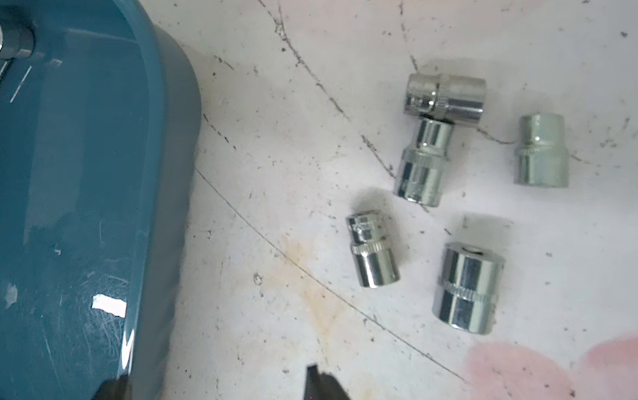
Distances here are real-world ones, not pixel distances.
### Give an estimate of the distance between pixel (257, 213) and pixel (42, 73). Roughly is fine.
131 millimeters

### Quick check: how far is pixel (330, 48) from pixel (106, 321)? Roughly is fine.
163 millimeters

### From this vantage point, how far off is pixel (330, 48)? Roughly is fine.
191 millimeters

### Checking: how far is pixel (202, 242) from my camera right now? Roughly is fine.
209 millimeters

### Does pixel (257, 213) fall at a range of less than 500 millimeters from the camera? Yes or no?
Yes

### In the actual world, pixel (546, 386) is how far from pixel (202, 242)? Roughly is fine.
142 millimeters

